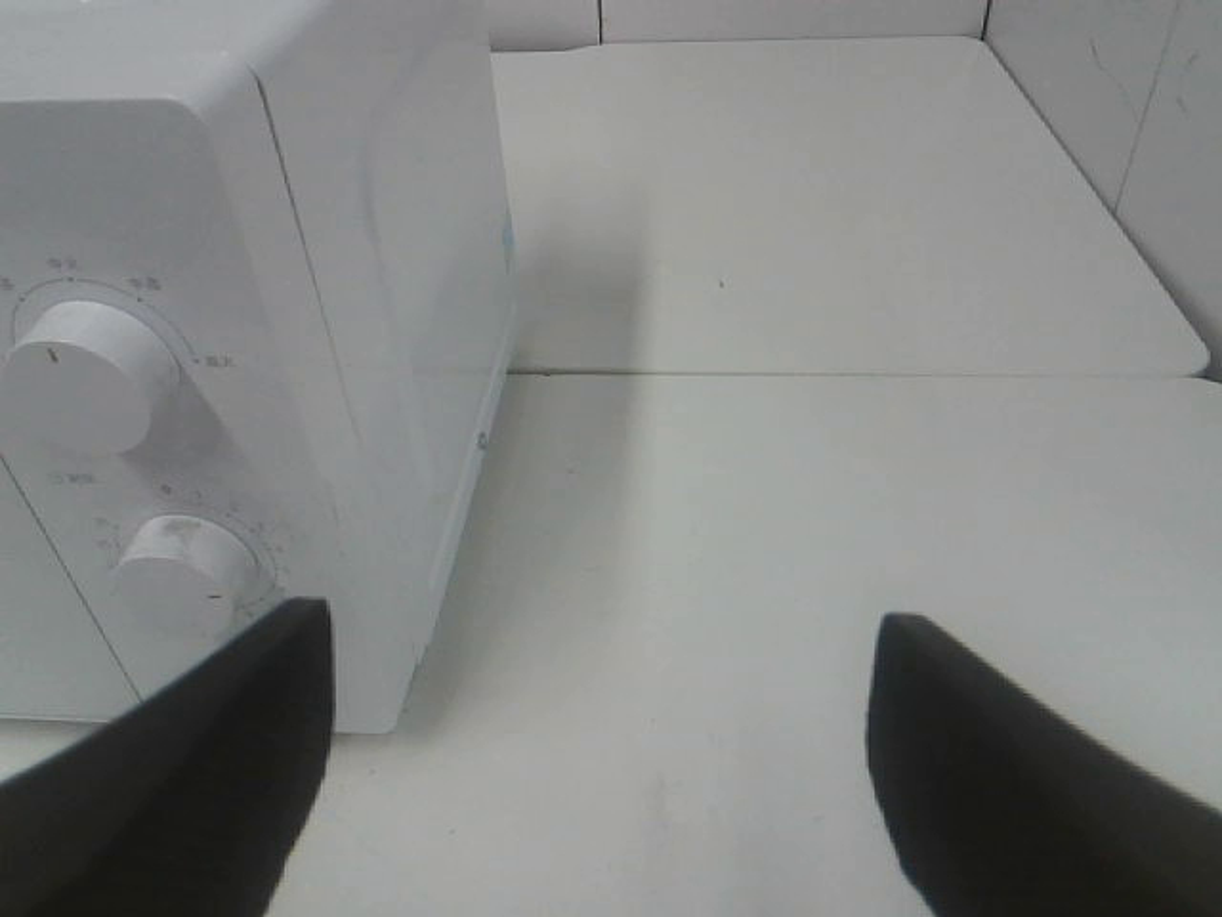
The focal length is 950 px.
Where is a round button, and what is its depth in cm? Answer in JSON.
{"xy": [90, 377], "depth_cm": 23.3}
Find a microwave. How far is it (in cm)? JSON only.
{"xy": [256, 230], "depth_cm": 23.8}
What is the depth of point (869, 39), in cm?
88.6
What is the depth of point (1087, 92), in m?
0.66
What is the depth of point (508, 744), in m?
0.36
